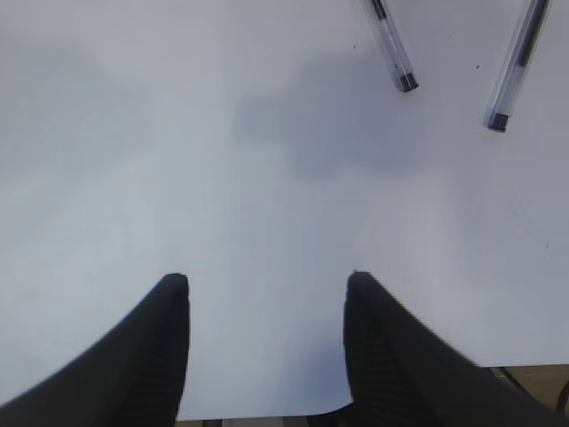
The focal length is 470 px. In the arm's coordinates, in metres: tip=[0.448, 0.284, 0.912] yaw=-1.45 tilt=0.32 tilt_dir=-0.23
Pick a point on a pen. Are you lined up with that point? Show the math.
Pen: pixel (512, 86)
Spot straight below the gripper: (235, 224)
Offset right in the picture ~ 0.152 m
Offset up in the picture ~ 0.075 m
Picture right, in the arm's axes = (cos(yaw), sin(yaw)) = (cos(-1.45), sin(-1.45)) = (0.121, -0.993)
Picture up, in the arm's axes = (-sin(yaw), cos(yaw)) = (0.993, 0.121)
Move = offset right * picture right + offset up * picture up = 0.152 * (0.121, -0.993) + 0.075 * (0.993, 0.121) = (0.093, -0.142) m
Goal = tip + move = (0.448, 0.284) + (0.093, -0.142) = (0.541, 0.142) m
Length of the move = sqrt(0.093**2 + (-0.142)**2) = 0.170 m
Lined up (within 0.02 m)? 0.170 >= 0.02, so no
